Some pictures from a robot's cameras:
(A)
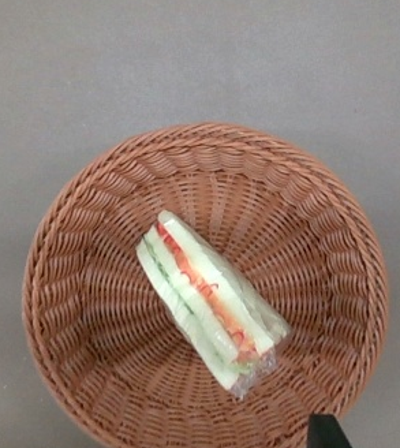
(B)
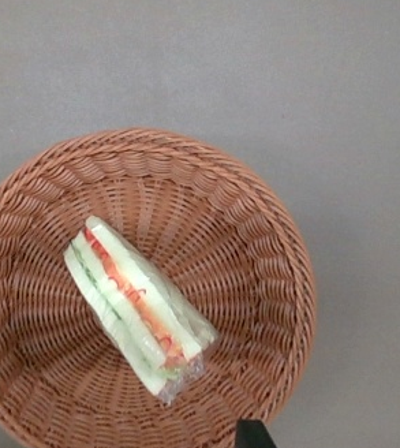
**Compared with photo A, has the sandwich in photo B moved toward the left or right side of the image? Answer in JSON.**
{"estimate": "left"}

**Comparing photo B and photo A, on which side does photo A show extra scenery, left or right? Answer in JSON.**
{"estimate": "left"}

